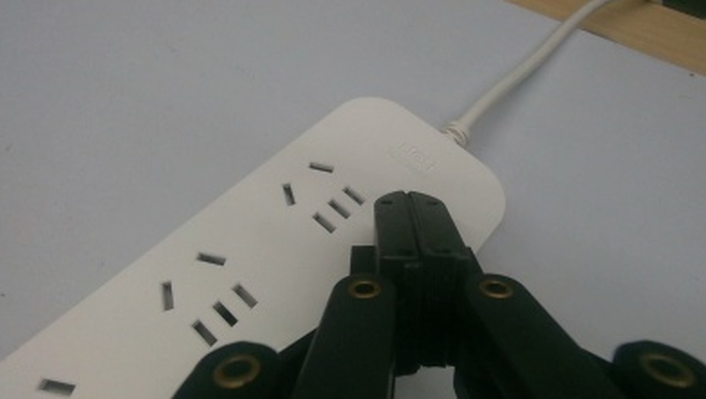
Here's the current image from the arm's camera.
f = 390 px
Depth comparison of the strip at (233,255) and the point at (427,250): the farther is the strip at (233,255).
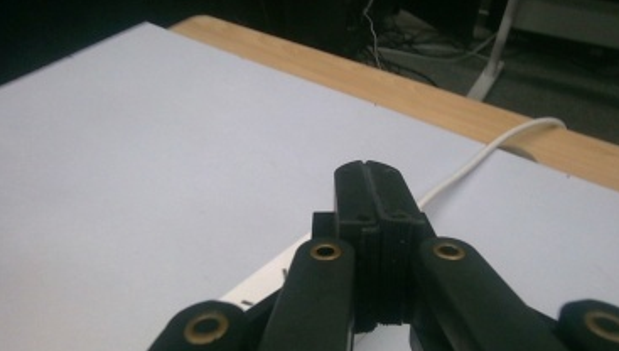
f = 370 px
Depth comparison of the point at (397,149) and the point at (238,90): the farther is the point at (238,90).
